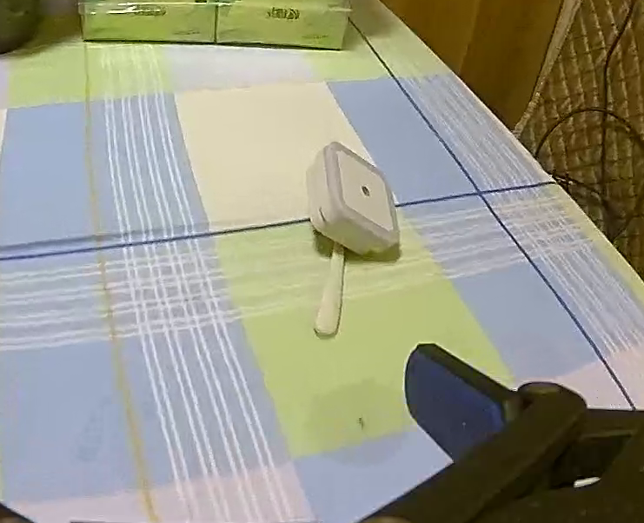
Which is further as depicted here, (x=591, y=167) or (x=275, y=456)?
(x=591, y=167)

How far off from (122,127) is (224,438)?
28.4cm

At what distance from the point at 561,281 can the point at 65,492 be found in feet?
1.18

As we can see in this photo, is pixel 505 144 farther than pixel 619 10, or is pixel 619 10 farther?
pixel 619 10

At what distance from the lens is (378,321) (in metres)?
0.41

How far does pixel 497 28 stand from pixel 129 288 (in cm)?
86.4

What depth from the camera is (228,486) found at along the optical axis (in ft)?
1.01

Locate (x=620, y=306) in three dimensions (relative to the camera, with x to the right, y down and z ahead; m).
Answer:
(0.225, 0.037, 0.449)

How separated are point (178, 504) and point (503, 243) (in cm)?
30.3

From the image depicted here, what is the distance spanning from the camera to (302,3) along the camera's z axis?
0.59 meters

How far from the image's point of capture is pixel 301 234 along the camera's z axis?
447 millimetres

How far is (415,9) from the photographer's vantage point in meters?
0.92

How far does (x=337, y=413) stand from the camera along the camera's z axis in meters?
0.35

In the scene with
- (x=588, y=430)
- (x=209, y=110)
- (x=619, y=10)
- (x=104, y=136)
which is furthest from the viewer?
(x=619, y=10)

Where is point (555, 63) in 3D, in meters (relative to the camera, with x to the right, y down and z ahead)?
(0.398, -0.311, 0.991)

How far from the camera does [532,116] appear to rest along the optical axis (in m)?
1.06

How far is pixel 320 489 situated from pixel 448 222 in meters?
0.24

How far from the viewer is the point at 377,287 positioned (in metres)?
0.42

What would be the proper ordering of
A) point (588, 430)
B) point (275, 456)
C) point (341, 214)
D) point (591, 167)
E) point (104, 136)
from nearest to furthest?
1. point (588, 430)
2. point (275, 456)
3. point (341, 214)
4. point (104, 136)
5. point (591, 167)

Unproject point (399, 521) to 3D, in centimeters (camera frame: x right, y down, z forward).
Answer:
(0.9, 2.9, 6.8)

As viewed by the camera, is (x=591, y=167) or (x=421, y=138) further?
(x=591, y=167)

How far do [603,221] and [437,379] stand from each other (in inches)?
37.08

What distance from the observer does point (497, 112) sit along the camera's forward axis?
116.6 cm
